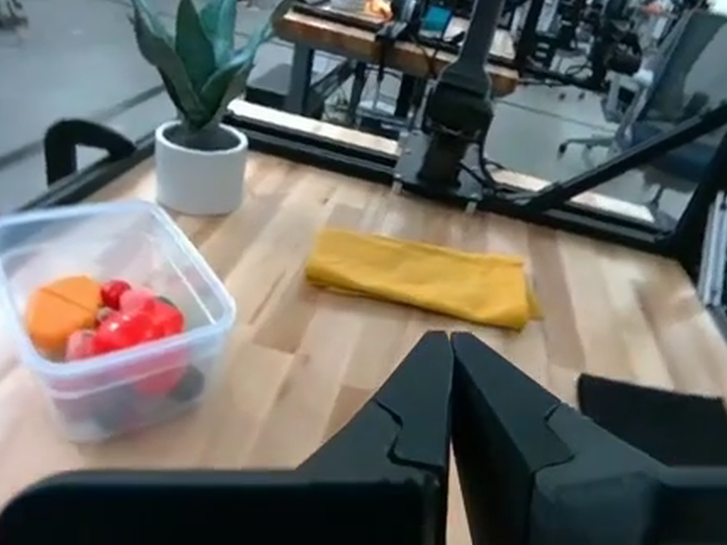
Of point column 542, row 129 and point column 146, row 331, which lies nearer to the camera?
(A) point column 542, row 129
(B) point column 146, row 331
B
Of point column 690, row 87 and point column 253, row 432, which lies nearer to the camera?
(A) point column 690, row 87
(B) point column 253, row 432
B
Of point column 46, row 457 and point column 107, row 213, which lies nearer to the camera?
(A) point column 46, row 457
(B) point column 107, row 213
A
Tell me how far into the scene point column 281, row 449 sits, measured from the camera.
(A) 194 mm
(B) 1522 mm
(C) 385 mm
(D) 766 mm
C
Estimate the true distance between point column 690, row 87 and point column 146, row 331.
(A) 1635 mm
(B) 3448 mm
B
